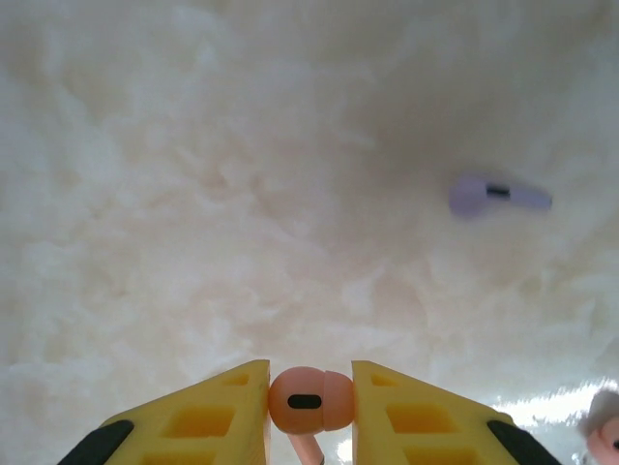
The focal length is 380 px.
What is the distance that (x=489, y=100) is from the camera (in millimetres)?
135

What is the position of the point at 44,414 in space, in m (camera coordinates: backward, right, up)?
(-0.240, -0.169, -0.113)

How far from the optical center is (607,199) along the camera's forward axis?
0.13 meters

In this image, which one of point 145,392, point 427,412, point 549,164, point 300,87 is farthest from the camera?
point 145,392

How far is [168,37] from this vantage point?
177 mm

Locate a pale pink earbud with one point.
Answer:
(605, 431)

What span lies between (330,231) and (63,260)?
163 millimetres

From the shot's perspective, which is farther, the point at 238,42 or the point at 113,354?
the point at 113,354

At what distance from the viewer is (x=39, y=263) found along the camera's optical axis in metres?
0.23

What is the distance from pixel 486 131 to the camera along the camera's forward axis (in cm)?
13.6

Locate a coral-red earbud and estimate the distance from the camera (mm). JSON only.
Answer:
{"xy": [308, 400], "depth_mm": 81}

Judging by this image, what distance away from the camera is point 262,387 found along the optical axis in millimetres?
77

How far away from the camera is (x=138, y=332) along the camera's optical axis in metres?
0.20

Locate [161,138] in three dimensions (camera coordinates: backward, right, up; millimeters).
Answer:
(-185, -73, 48)

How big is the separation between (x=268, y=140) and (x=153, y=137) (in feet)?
0.21

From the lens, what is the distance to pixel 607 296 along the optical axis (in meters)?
0.13

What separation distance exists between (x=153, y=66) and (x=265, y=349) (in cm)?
14.6

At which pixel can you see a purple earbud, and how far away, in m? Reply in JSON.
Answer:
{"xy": [498, 197], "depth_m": 0.126}

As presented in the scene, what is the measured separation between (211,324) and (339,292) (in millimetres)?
69

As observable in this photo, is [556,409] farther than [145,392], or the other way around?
[145,392]
